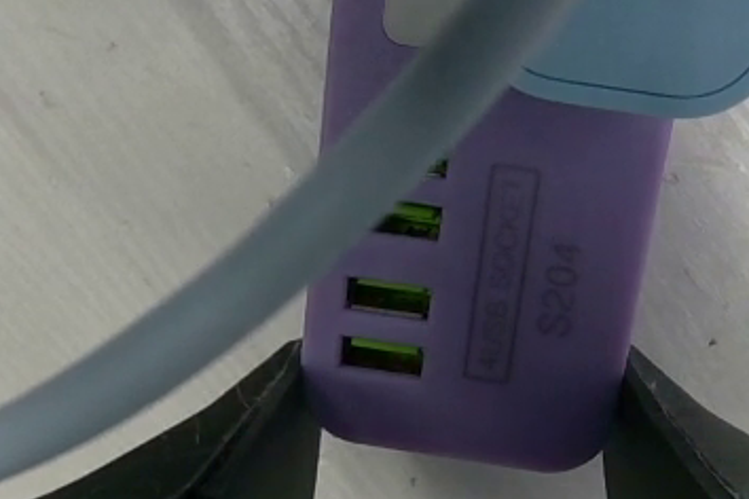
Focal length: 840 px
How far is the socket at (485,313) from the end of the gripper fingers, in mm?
It measures 25 mm.
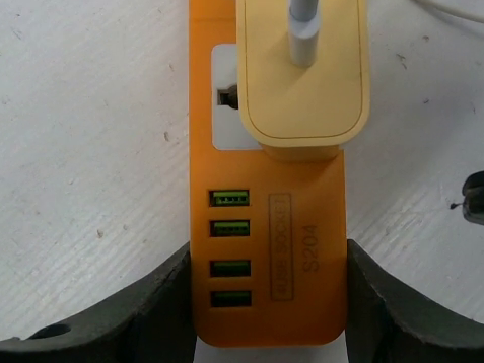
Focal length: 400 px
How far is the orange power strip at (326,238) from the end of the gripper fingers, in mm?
It measures 29 mm.
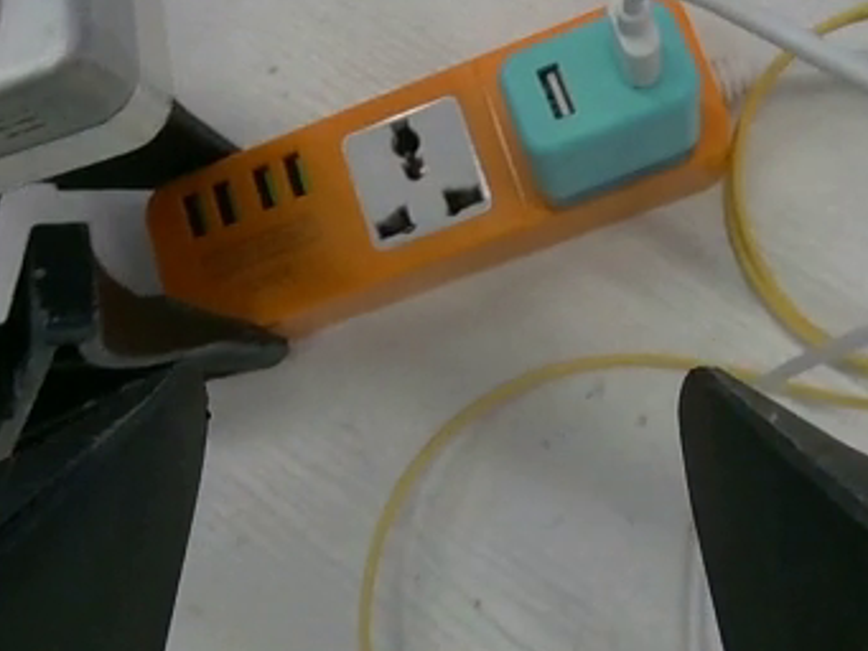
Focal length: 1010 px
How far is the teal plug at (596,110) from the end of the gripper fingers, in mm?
It measures 89 mm.
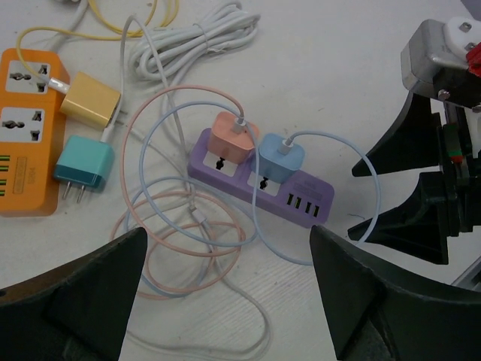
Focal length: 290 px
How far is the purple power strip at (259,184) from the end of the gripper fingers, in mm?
It measures 156 mm.
